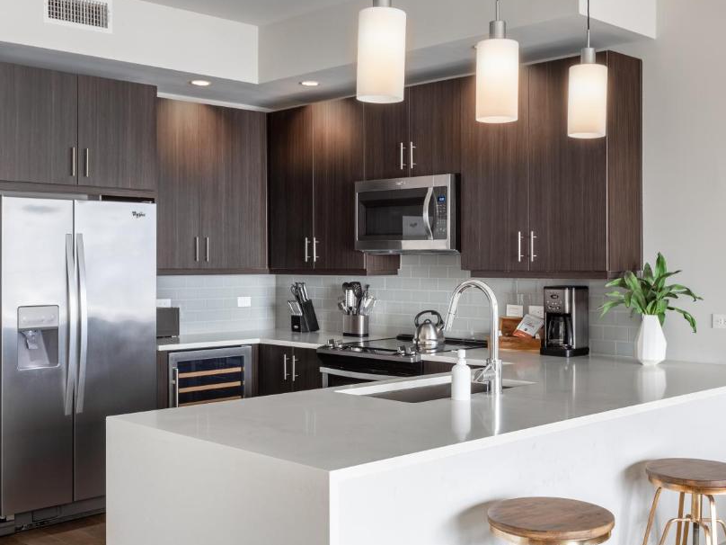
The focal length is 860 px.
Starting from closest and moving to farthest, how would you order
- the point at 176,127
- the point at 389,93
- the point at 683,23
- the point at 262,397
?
1. the point at 389,93
2. the point at 262,397
3. the point at 683,23
4. the point at 176,127

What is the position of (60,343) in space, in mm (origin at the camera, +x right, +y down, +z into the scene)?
(-1580, 373, 4491)

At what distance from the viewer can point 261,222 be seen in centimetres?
587

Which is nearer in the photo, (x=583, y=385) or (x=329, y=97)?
(x=583, y=385)

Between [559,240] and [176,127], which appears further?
[176,127]

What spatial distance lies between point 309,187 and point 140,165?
1121 mm

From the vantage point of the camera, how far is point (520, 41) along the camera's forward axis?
4318 mm

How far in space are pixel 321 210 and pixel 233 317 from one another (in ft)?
3.77

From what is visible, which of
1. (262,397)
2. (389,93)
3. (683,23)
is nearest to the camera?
(389,93)

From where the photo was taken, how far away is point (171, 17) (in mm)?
4946

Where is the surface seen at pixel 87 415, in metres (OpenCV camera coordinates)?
(-1.48, 0.77, 4.61)

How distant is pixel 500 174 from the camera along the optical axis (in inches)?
179

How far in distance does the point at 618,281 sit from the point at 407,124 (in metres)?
1.57

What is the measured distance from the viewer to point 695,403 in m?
3.71

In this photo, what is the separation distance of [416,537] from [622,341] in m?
2.31

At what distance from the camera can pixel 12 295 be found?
14.1ft

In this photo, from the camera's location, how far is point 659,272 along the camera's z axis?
4037 mm

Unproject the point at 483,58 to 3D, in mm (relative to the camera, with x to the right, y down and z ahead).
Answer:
(360, -636, 2565)

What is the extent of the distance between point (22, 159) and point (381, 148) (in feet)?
6.55

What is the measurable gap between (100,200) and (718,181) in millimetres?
3299

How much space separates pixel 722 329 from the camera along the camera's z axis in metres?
4.09

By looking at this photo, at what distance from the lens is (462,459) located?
2.67 meters

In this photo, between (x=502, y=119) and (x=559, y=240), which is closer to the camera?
(x=502, y=119)
